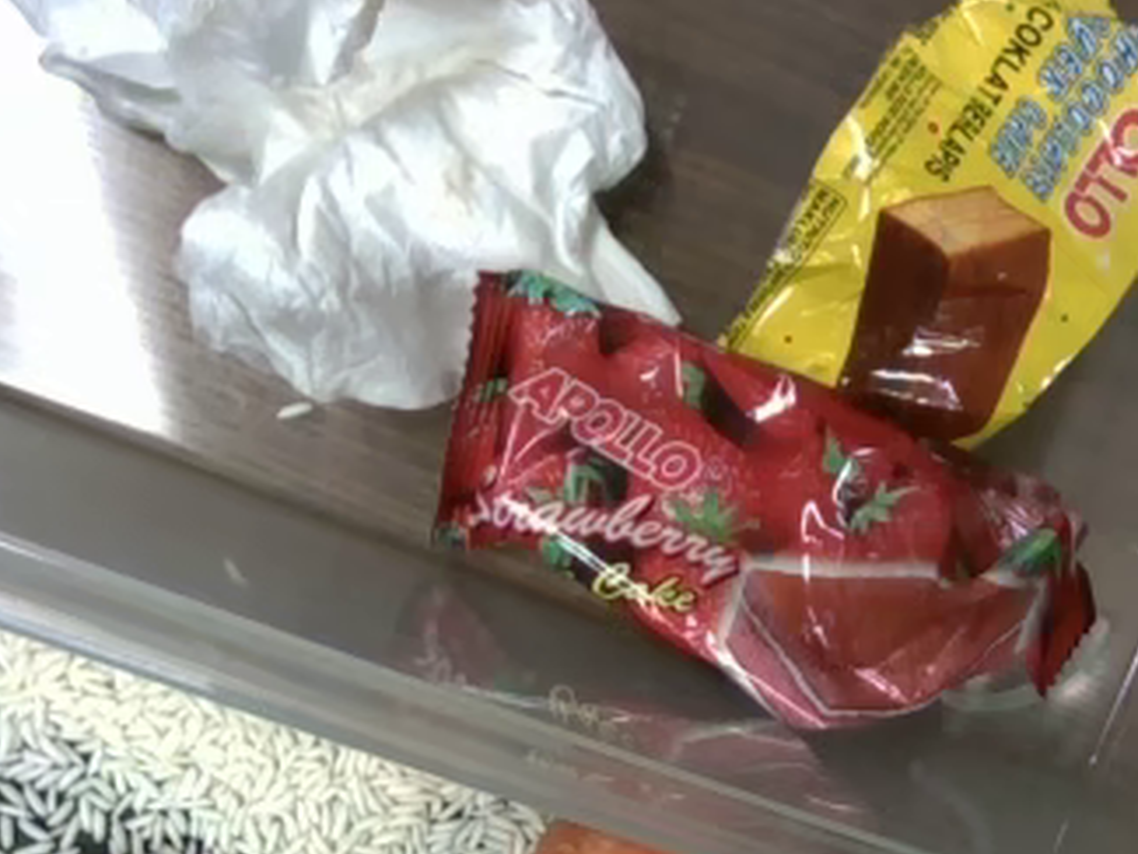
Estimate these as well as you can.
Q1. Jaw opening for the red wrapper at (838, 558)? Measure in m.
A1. 0.049 m

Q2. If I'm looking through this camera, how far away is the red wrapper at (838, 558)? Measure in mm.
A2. 186 mm

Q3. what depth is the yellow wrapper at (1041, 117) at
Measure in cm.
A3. 18.6 cm

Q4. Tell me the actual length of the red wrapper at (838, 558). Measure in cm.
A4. 10.7 cm

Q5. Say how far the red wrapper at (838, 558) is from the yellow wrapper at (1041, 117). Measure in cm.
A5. 8.0 cm

